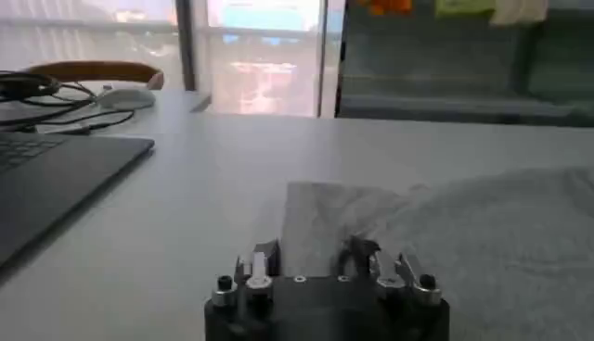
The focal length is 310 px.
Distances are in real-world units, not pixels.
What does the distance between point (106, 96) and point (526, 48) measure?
1.705m

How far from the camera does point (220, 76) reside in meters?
1.689

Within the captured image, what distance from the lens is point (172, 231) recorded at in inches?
9.87

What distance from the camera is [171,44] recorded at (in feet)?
5.352

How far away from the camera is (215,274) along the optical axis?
8.22 inches

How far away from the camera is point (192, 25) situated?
1.588 m

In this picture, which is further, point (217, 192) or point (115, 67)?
point (115, 67)

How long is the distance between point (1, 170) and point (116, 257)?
0.199m

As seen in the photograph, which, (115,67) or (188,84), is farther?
(188,84)

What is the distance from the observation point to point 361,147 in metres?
0.455

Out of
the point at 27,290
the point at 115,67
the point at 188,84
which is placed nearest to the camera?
the point at 27,290

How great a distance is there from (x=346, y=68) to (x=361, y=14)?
23.3 cm

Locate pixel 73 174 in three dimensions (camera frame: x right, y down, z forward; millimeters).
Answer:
(-227, 0, 307)

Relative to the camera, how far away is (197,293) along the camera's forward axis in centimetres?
19.3

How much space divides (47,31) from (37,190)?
73.20 inches

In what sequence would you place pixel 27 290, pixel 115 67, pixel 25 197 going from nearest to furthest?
pixel 27 290 < pixel 25 197 < pixel 115 67

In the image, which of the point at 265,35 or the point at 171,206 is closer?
the point at 171,206

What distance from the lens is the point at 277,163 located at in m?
0.389

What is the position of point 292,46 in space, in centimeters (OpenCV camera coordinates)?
(-2.7, -67.6, 161.7)

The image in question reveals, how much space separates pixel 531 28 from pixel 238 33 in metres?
1.383

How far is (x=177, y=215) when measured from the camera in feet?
0.894

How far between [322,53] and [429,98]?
0.565 meters

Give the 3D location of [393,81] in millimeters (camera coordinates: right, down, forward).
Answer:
(440, -432, 1414)
